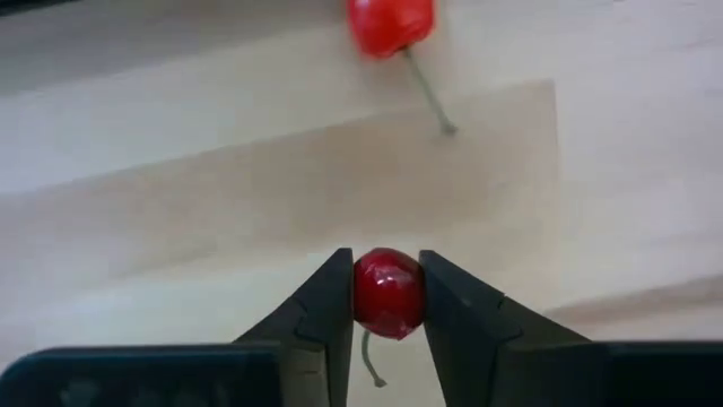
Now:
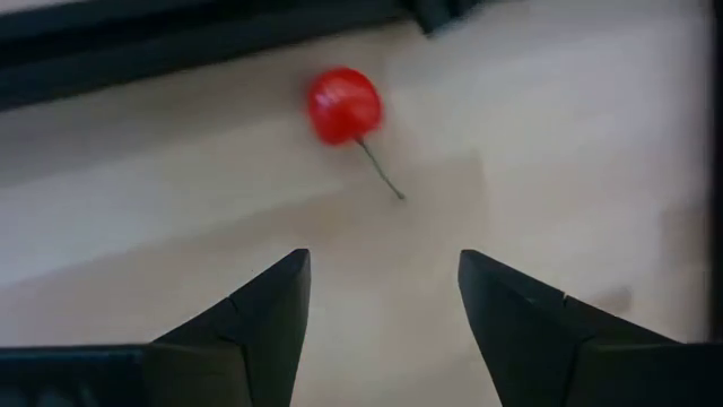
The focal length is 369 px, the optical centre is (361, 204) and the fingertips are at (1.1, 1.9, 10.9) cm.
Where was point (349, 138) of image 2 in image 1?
[393, 48]
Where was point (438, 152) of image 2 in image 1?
[502, 78]
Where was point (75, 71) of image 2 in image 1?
out of view
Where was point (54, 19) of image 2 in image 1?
out of view
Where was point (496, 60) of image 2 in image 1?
out of view
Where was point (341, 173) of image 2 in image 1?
[385, 98]
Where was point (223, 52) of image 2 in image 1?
out of view
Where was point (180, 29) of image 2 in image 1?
out of view
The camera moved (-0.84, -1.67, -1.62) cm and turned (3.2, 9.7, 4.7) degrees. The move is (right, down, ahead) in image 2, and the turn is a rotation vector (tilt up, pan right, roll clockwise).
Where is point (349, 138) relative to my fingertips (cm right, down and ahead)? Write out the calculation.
Match in image 1: (393, 48)
Lens distortion: small
With the camera's turn undone = (393, 48) rotated by (-3.2, -9.7, -4.7) degrees = (319, 72)
Shift in y = 72 - 138 = -66 px
Pixels from centre = 72 - 204 = -132 px
Depth = (focal length * move down - pixels from centre * move ahead) / shift = (369 * (-1.67) - (-132) * (-1.62)) / (-66) = (-616.23 - 213.84) / (-66) = -830.07 / (-66) = 12.6 cm
Right of the camera = (x - centre x) * depth / focal length = (349 - 361) * 12.6 / 369 = -0.4 cm
Down from the camera = (y - centre y) * depth / focal length = (138 - 204) * 12.6 / 369 = -2.3 cm
Offset = (right, down, depth) - fingertips = (-0.4, -2.3, 12.6) - (1.1, 1.9, 10.9) = (-1.5, -4.2, 1.7) cm
Between the fingers? no
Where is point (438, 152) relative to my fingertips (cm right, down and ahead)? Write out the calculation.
Match in image 1: (502, 78)
Lens distortion: small
With the camera's turn undone = (502, 78) rotated by (-3.2, -9.7, -4.7) degrees = (423, 98)
Shift in y = 98 - 152 = -54 px
Pixels from centre = 98 - 204 = -106 px
Depth = (focal length * move down - pixels from centre * move ahead) / shift = (369 * (-1.67) - (-106) * (-1.62)) / (-54) = (-616.23 - 171.72) / (-54) = -787.95 / (-54) = 14.6 cm
Right of the camera = (x - centre x) * depth / focal length = (438 - 361) * 14.6 / 369 = 3.0 cm
Down from the camera = (y - centre y) * depth / focal length = (152 - 204) * 14.6 / 369 = -2.1 cm
Offset = (right, down, depth) - fingertips = (3.0, -2.1, 14.6) - (1.1, 1.9, 10.9) = (1.9, -4.0, 3.7) cm
Between the fingers? no
